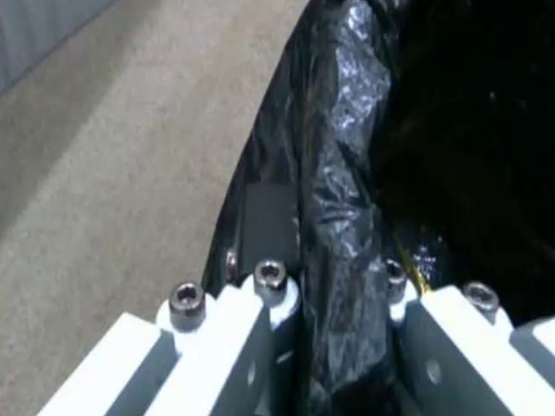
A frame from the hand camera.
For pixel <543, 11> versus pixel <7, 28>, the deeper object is pixel <7, 28>.
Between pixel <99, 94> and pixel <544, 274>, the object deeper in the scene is pixel <99, 94>.
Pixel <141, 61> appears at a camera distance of 589mm.
